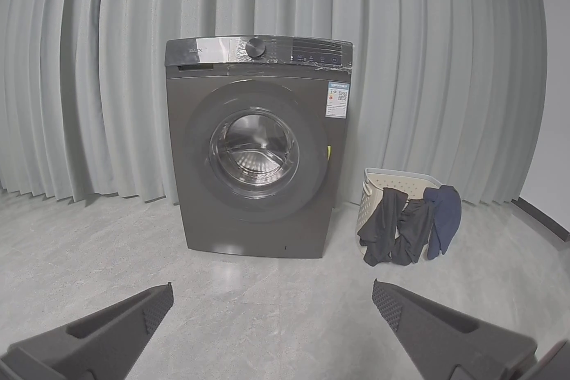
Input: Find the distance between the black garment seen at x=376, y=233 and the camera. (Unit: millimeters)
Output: Roughly 777 millimeters.
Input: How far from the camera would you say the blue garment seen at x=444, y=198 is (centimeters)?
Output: Estimated at 70.9 centimeters.
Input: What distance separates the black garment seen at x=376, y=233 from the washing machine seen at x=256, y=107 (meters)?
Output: Just about 0.655 meters.
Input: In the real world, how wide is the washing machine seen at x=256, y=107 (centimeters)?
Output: 59.3 centimeters or so.
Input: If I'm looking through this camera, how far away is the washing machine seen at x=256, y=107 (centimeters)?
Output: Estimated at 62.6 centimeters.
